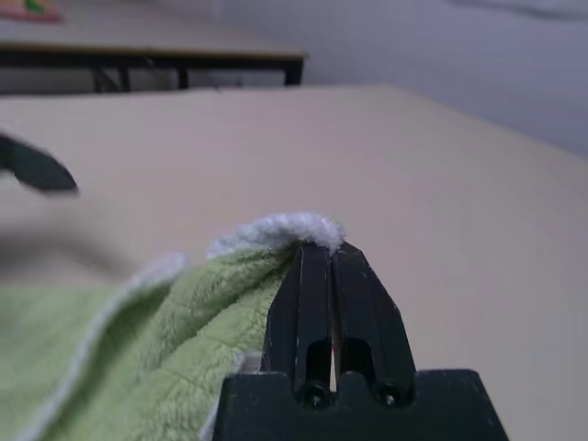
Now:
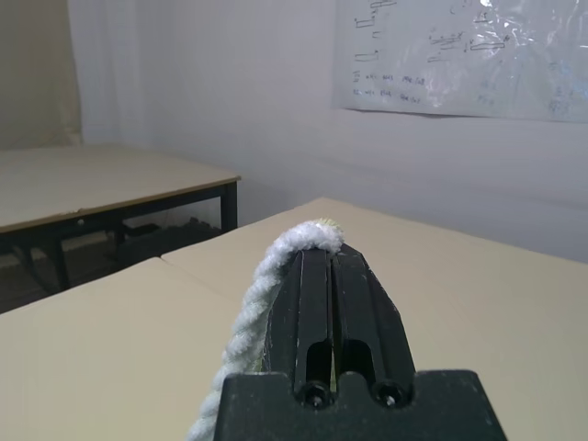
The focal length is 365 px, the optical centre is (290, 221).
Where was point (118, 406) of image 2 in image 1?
[160, 169]
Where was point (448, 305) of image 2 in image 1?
[491, 184]
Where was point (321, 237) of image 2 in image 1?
moved
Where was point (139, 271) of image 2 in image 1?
[194, 98]
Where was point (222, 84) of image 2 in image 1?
out of view
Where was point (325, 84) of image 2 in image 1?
out of view
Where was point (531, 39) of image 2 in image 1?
out of view
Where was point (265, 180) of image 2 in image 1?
[332, 71]
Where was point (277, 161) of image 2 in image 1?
[350, 51]
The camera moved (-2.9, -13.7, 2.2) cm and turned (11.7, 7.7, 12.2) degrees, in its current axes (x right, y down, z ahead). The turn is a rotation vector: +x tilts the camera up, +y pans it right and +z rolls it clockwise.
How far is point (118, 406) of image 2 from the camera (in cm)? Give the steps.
Same point in image 1: (160, 169)
Lens distortion: small
Without the rotation = (160, 169) rotated by (-11.7, -7.7, -12.2) degrees = (101, 278)
Shift in y = 278 - 406 = -128 px
Pixels from centre = 278 - 221 = 57 px
Depth = (focal length * move down - pixels from centre * move ahead) / shift = (365 * (-13.7) - 57 * 2.2) / (-128) = (-5000.5 - 125.4) / (-128) = -5125.9 / (-128) = 40.0 cm
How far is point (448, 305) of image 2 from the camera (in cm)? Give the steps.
Same point in image 1: (491, 184)
Lens distortion: small
Without the rotation = (491, 184) rotated by (-11.7, -7.7, -12.2) degrees = (426, 224)
Shift in y = 224 - 305 = -81 px
Pixels from centre = 224 - 221 = 3 px
Depth = (focal length * move down - pixels from centre * move ahead) / shift = (365 * (-13.7) - 3 * 2.2) / (-81) = (-5000.5 - 6.6) / (-81) = -5007.1 / (-81) = 61.8 cm
